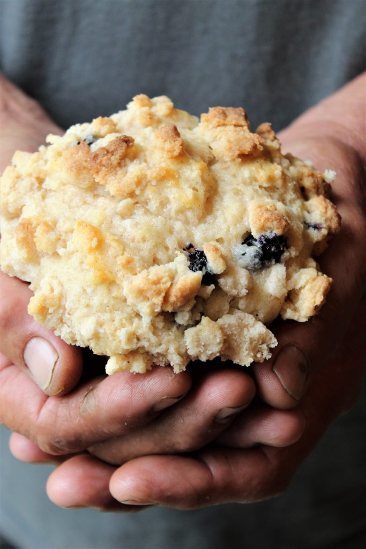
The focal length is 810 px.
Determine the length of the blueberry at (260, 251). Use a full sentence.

In the real world, the longest dimension of the blueberry at (260, 251) is about 1.5 cm.

